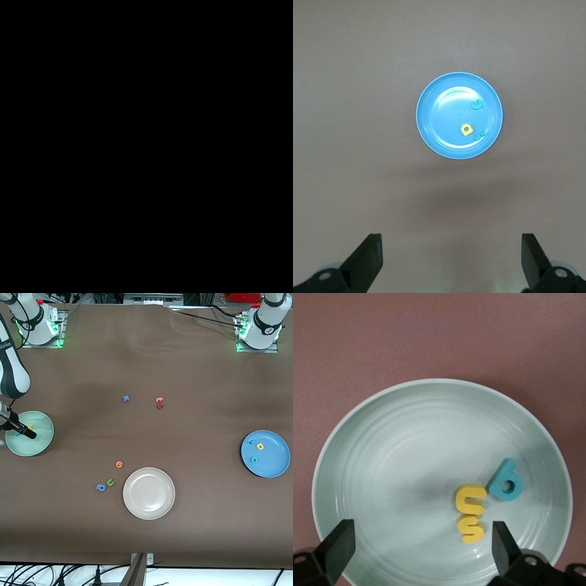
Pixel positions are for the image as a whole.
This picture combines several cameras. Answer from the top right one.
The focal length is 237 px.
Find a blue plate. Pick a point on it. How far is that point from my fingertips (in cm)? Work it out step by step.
Where the fingertips would meet: pixel (452, 238), depth ≈ 16.4 cm
Blue plate: pixel (438, 119), depth ≈ 55.7 cm
Forward = object depth - fingertip depth = 55.7 - 16.4 = 39.3 cm
Right of the fingertips ≈ -5.8 cm
Down from the fingertips ≈ -13.2 cm
Total distance = √(forward² + right² + down²) = √(39.3² + (-5.8)² + (-13.2)²) = 41.9 cm
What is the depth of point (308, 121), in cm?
55.7
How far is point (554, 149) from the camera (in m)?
0.581
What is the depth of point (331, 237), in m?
0.613
